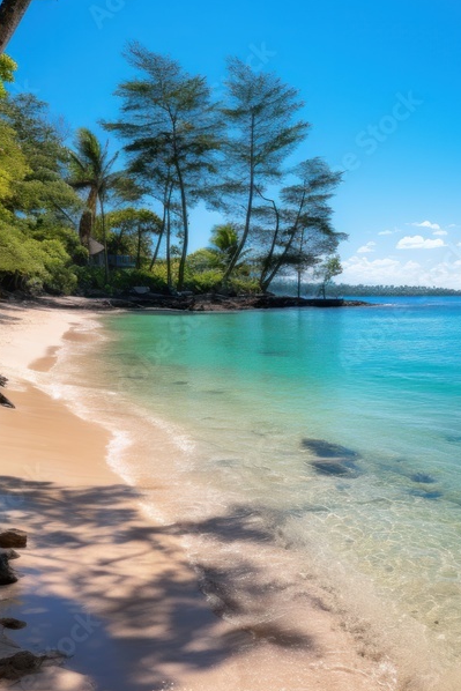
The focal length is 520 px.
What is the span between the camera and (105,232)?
52749 millimetres

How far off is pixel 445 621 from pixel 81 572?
244 cm

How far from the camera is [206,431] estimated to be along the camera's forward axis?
8.23m

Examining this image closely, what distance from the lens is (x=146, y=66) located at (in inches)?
1845

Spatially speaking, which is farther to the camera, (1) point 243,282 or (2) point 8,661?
(1) point 243,282

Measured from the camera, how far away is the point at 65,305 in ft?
124

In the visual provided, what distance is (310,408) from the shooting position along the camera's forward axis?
34.5 feet

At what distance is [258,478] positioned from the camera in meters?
6.06

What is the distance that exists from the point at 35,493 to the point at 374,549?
312 cm

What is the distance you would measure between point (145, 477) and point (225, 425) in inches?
112

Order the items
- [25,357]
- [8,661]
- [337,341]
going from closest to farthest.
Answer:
[8,661] < [25,357] < [337,341]

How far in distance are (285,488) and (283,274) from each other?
191 feet

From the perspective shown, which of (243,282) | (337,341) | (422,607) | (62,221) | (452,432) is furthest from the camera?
(243,282)

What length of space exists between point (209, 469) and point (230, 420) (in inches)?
110

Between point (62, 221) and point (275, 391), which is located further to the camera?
point (62, 221)

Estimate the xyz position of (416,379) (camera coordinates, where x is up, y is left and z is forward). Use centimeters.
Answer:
(-101, -551, 1500)

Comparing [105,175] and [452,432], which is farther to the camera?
[105,175]

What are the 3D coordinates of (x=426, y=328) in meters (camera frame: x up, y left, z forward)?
(1.27, -15.14, 39.01)

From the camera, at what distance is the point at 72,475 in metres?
5.69

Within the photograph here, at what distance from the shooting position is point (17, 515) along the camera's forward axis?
4.32m

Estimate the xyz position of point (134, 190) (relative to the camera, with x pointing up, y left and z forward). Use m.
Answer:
(15.16, 9.22, 51.82)

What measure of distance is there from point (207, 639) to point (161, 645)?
27 centimetres

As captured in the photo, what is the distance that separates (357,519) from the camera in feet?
16.3
